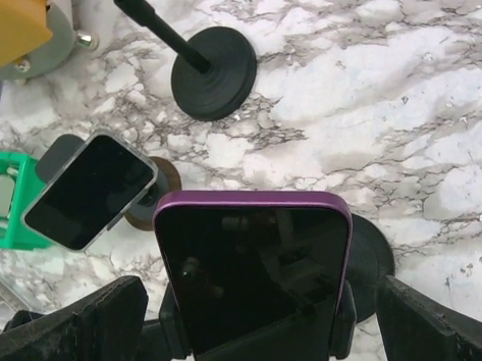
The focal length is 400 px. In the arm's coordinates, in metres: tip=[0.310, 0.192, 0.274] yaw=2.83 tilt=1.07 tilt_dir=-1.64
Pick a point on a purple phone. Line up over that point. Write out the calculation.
Purple phone: at (251, 267)
Going straight down, the gripper lands at: (272, 287)
Error right in the picture ≈ -0.006 m
Error up in the picture ≈ 0.008 m
Picture right, in the arm's axes = (cos(yaw), sin(yaw)) = (cos(2.83), sin(2.83)) = (-0.952, 0.307)
Picture up, in the arm's axes = (-sin(yaw), cos(yaw)) = (-0.307, -0.952)
Move = error right × picture right + error up × picture up = -0.006 × (-0.952, 0.307) + 0.008 × (-0.307, -0.952) = (0.003, -0.009) m
New position = tip + move = (0.310, 0.192) + (0.003, -0.009) = (0.313, 0.183) m
Length of the move = √(0.003² + (-0.009)²) = 0.009 m
Lined up to begin with (within 0.02 m)? 0.009 < 0.02, so yes
